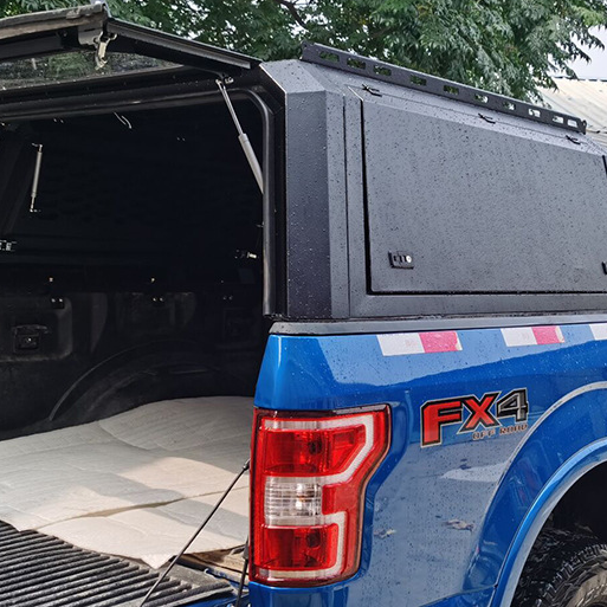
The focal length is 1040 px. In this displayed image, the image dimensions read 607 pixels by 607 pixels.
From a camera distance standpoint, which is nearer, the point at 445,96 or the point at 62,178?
the point at 445,96

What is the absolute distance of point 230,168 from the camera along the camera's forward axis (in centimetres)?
489

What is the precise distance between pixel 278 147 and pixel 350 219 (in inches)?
10.8

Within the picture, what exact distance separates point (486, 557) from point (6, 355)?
88.9 inches

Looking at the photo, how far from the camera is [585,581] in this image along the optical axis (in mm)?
2978

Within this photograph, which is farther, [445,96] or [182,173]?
[182,173]

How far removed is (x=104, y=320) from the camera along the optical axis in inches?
179

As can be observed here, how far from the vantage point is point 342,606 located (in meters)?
2.29

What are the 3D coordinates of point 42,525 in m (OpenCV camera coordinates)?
(-0.81, 0.69, 3.17)

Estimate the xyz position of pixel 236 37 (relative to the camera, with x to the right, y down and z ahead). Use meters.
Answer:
(-0.64, -2.50, 9.80)

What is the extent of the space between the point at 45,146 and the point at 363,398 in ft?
7.52

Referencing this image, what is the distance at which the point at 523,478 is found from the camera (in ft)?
8.97

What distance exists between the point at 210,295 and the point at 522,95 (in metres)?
6.31

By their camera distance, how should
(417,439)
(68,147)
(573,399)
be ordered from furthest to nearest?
(68,147) → (573,399) → (417,439)

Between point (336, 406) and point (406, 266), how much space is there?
1.90 feet

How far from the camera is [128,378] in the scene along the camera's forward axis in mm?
4707

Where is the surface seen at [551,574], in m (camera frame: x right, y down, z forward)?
(0.69, 0.75, 2.91)

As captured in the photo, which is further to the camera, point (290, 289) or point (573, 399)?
point (573, 399)

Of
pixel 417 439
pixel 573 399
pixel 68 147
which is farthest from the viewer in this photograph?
pixel 68 147

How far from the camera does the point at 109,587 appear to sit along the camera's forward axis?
2589 mm

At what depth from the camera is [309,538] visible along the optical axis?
7.39 ft

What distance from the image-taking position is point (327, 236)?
2519 mm

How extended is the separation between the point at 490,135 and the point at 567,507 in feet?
3.99
